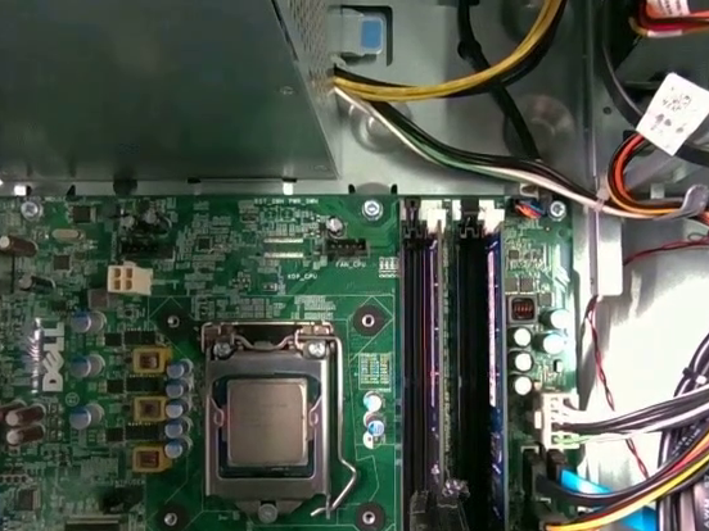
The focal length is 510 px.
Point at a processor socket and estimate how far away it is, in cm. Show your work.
Position in the image: (266, 422)
Opposite edges: (265, 379), (265, 467)
Span in pixels = 467 - 379 = 88 px
True span ≈ 3.3 cm
Depth = focal length · true span / span in pixels = 510 · 3.3 / 88 = 19.1 cm
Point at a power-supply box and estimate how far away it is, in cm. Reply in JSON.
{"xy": [150, 91], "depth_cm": 13.4}
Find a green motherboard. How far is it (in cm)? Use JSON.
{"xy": [293, 255], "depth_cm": 19.8}
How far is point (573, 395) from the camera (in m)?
0.174
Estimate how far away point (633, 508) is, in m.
0.149
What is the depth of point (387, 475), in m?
0.194
